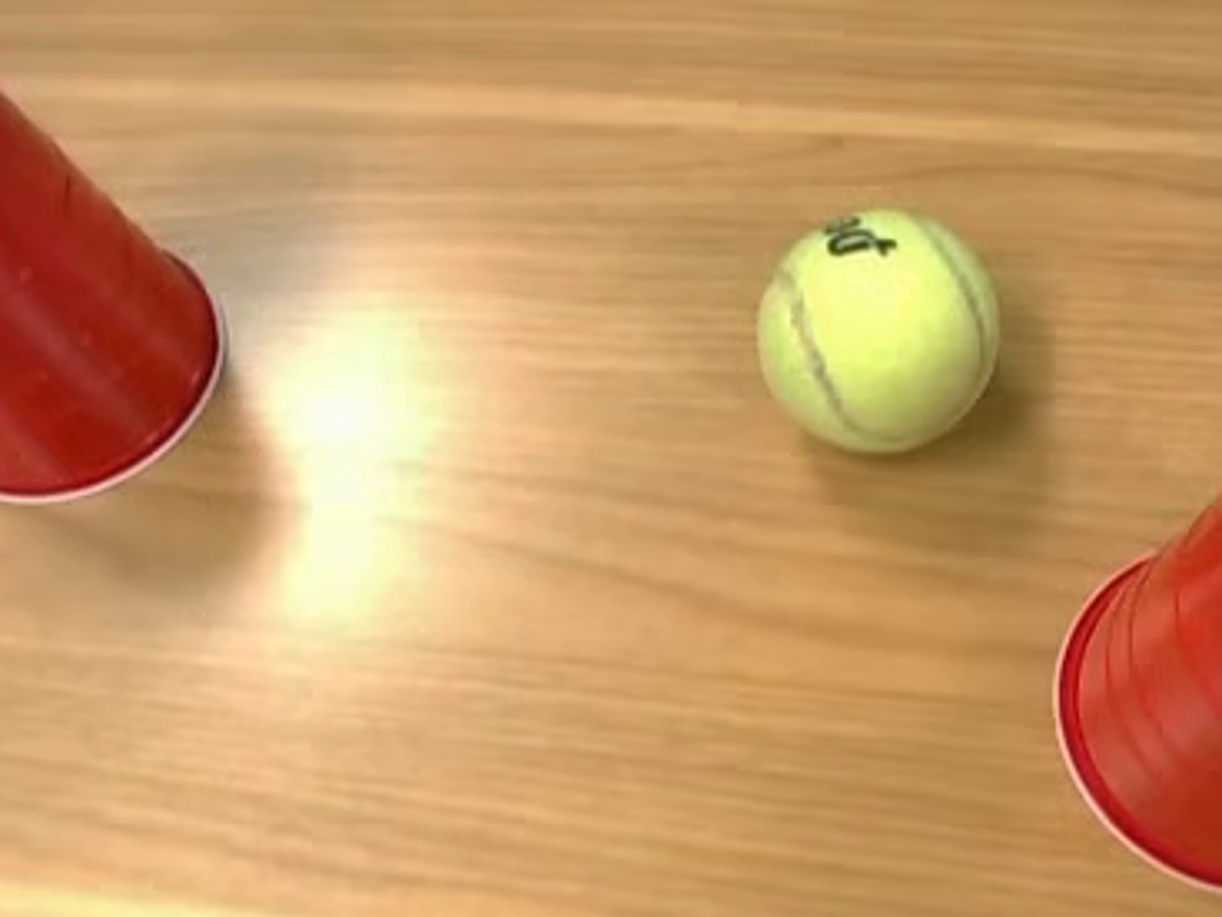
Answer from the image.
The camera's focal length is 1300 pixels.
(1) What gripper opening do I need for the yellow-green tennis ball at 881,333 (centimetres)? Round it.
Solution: about 6cm
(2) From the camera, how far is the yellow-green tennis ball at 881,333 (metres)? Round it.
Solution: about 0.32m
